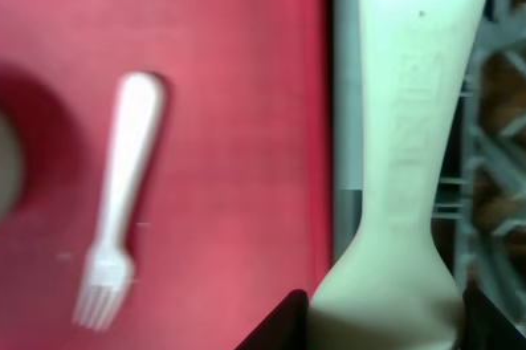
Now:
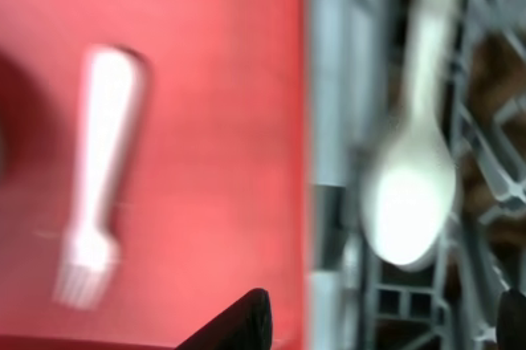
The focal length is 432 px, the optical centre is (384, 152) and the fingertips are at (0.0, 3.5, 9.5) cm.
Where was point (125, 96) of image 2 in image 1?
[147, 117]
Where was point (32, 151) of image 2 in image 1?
[58, 174]
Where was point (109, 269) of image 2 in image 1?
[125, 289]
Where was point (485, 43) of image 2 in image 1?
[491, 65]
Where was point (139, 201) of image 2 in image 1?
[155, 219]
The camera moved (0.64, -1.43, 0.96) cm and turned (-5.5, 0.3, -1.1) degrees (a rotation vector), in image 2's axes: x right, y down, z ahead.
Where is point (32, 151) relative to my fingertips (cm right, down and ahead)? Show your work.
Match in image 1: (58, 174)
Lens distortion: small
With the camera's turn undone = (58, 174) rotated by (5.5, -0.3, 1.1) degrees = (54, 126)
Parallax in y = 126 − 151 = -25 px
Pixels from centre = 126 − 152 = -26 px
Depth = (focal length × move down − pixels from centre × move ahead) ÷ parallax = (432 × (-1.43) − (-26) × 0.96) ÷ (-25) = (-617.76 − (-24.96)) ÷ (-25) = -592.8 ÷ (-25) = 23.7 cm
Right of the camera ≈ -19.6 cm
Down from the camera ≈ 0.0 cm
From the fingertips = (right, down, depth) − fingertips = (-19.6, 0.0, 23.7) − (0.0, 3.5, 9.5) = (-19.6, -3.5, 14.2) cm
If I closed now, would that point be between the fingertips? no
